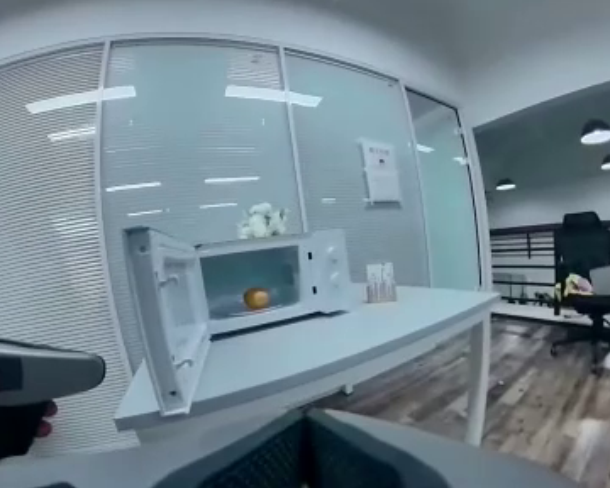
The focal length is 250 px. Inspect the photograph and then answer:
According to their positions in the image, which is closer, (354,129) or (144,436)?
(144,436)

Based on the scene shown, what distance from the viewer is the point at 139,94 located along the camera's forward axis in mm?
1198

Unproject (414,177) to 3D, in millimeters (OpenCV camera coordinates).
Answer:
(877, -557, 1985)

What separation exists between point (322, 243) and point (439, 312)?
0.375 m

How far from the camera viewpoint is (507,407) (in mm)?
1006

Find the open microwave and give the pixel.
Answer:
(270, 282)

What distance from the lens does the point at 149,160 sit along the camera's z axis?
3.945ft

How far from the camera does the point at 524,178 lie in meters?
3.048

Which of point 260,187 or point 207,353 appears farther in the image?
point 260,187

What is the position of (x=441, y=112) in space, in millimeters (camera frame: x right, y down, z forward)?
(1367, -1370, 2343)

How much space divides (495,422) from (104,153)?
2433 mm

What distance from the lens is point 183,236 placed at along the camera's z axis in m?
1.243

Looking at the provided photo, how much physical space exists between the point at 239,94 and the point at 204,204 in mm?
719

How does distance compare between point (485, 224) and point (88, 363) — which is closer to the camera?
point (88, 363)

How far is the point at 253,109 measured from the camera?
4.807 ft

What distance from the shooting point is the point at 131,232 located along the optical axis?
0.269 metres

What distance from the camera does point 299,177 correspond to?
60.83 inches

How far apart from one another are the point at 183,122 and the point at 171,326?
1.349 metres
